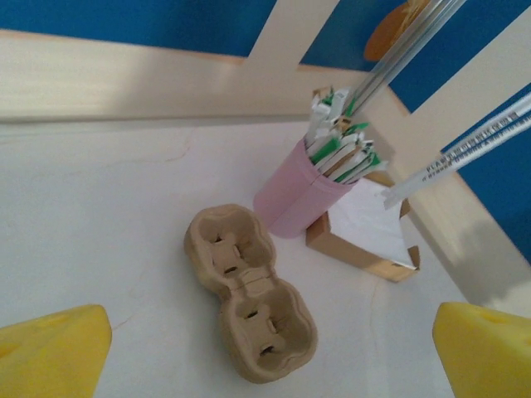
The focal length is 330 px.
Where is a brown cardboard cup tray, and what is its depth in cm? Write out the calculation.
Location: (248, 290)
Edge pixels: (213, 208), (288, 374)
Size in the image = sqrt((288 - 213)^2 + (374 - 208)^2) = 182 px
Actual size ≈ 21.1 cm
Distance from the camera = focal length * actual size / size in the image = 330 * 21.1 / 182 = 38.3 cm
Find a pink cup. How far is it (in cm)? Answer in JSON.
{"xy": [292, 197], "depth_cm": 47.9}
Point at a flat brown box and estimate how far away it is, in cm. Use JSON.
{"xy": [357, 253], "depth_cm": 55.1}
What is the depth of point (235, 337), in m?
0.344
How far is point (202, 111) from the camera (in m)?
0.628
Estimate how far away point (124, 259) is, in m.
0.406
